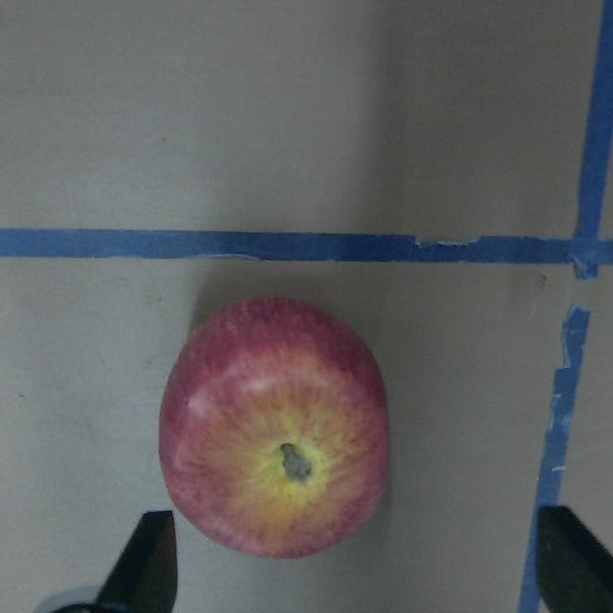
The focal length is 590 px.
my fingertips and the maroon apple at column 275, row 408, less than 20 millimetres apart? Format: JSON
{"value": false}
